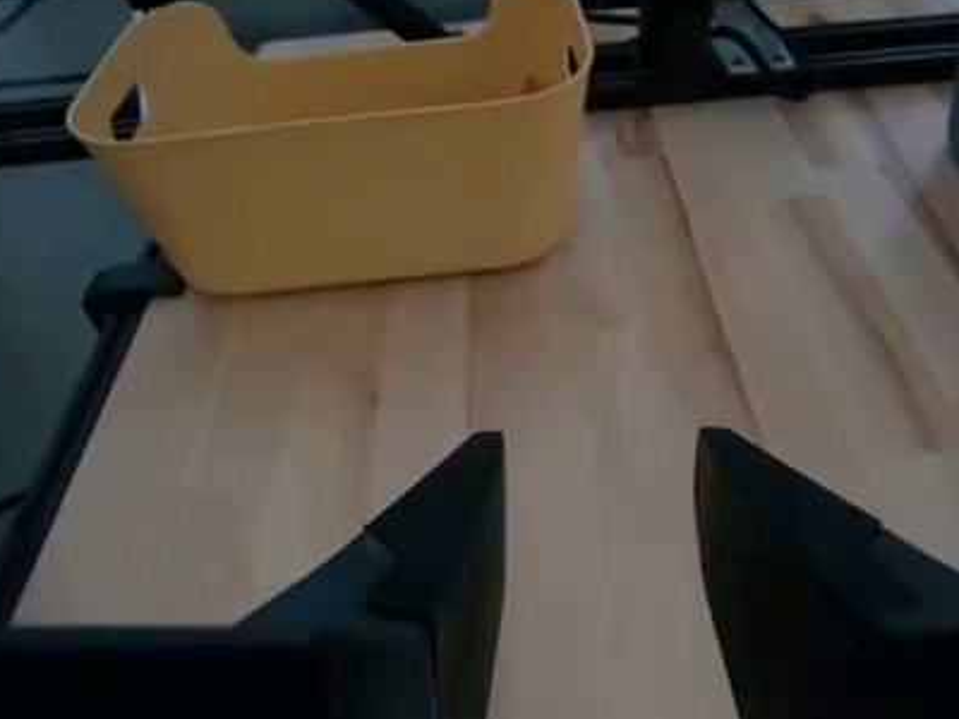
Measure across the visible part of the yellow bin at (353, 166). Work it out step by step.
Real span ≈ 24.4 cm
Edge pixels: (98, 161), (582, 110)
Span in pixels = √((582 − 98)² + (161 − 110)²) = 487 px
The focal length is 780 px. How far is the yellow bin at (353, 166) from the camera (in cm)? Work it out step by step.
Depth = focal length × real span ÷ span in pixels = 780 × 24.4 ÷ 487 = 39.1 cm
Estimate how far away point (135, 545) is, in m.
0.351
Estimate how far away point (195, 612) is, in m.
0.325
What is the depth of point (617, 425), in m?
0.378
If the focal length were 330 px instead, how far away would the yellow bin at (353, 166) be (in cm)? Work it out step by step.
Depth = focal length × real span ÷ span in pixels = 330 × 24.4 ÷ 487 = 16.5 cm
